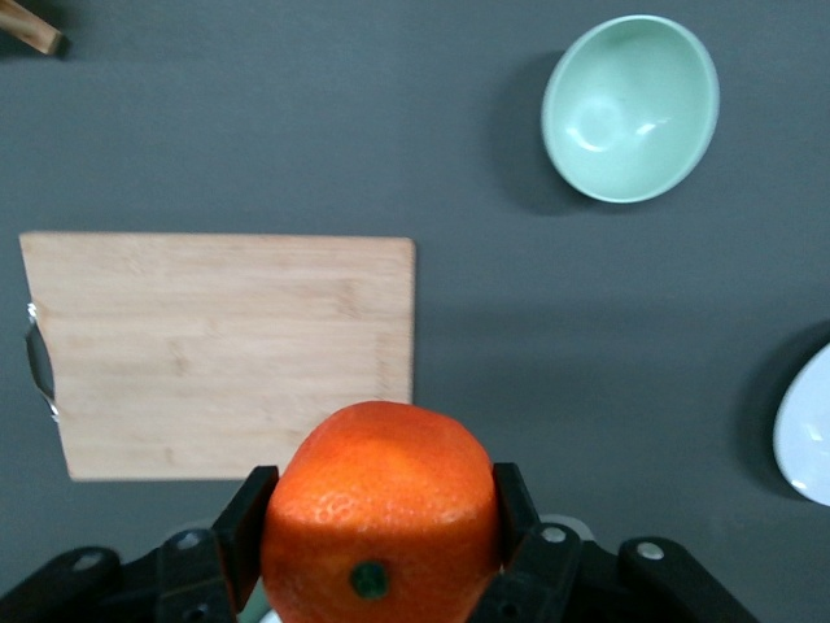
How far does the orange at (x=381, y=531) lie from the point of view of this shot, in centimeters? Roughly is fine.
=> 12 cm
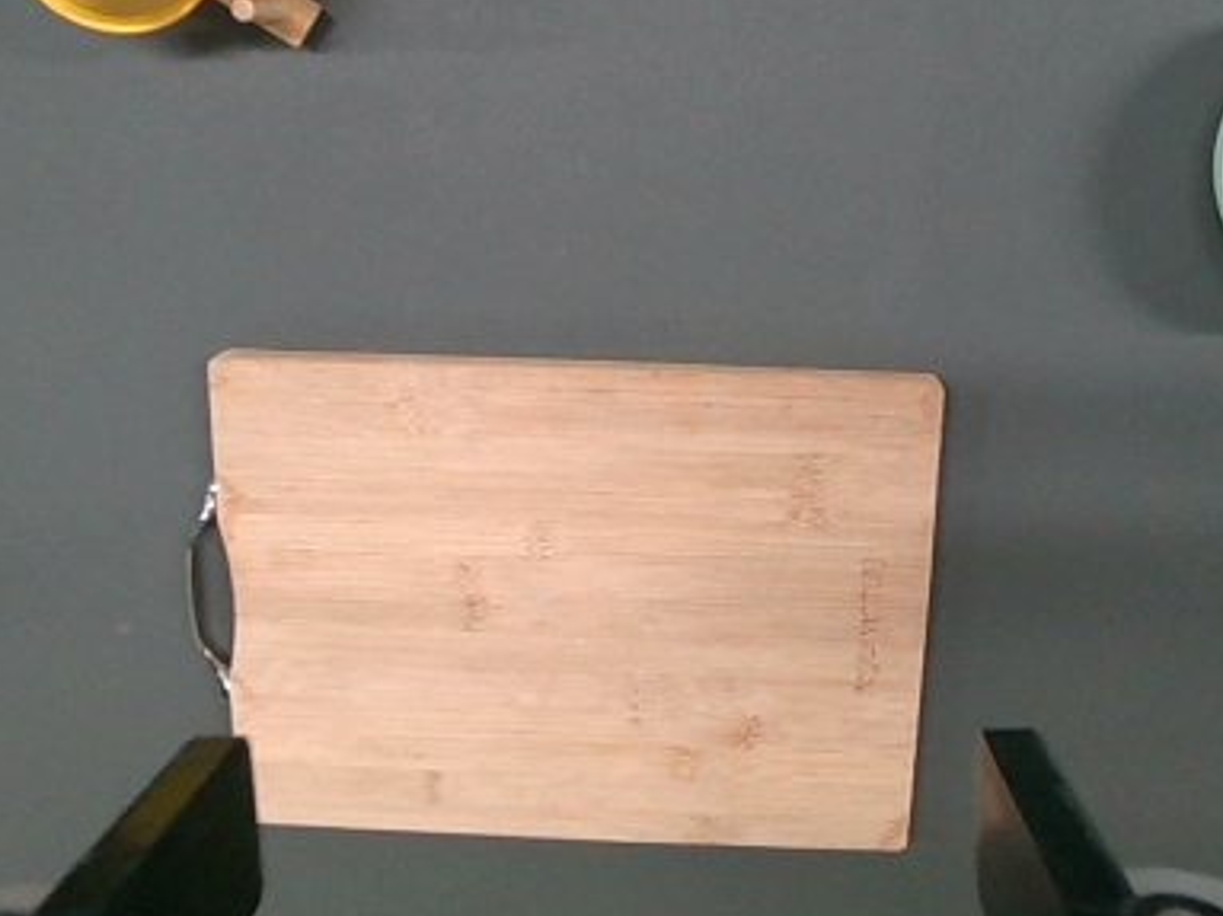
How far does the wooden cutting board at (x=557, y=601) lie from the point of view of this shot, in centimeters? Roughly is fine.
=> 58 cm
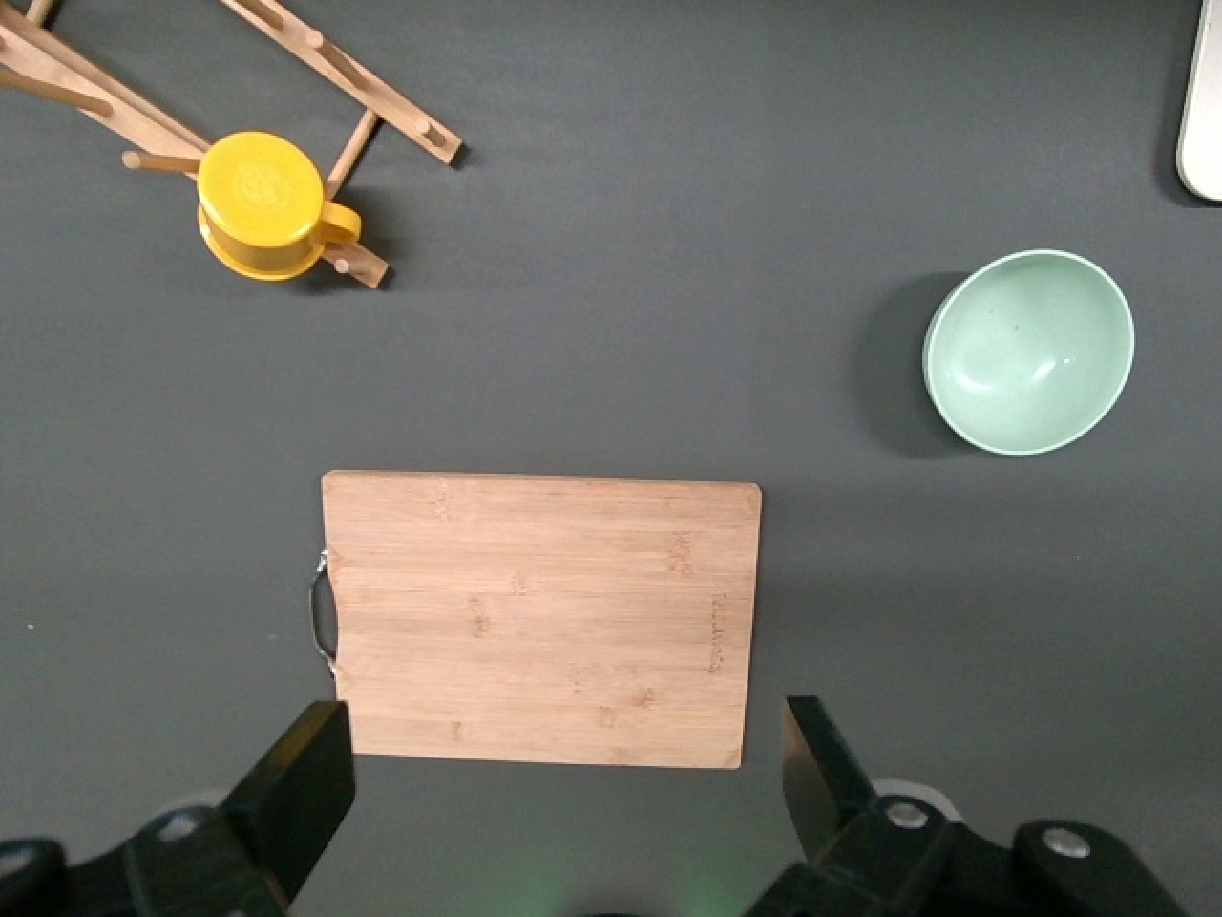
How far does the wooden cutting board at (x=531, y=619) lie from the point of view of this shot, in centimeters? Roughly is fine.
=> 58 cm
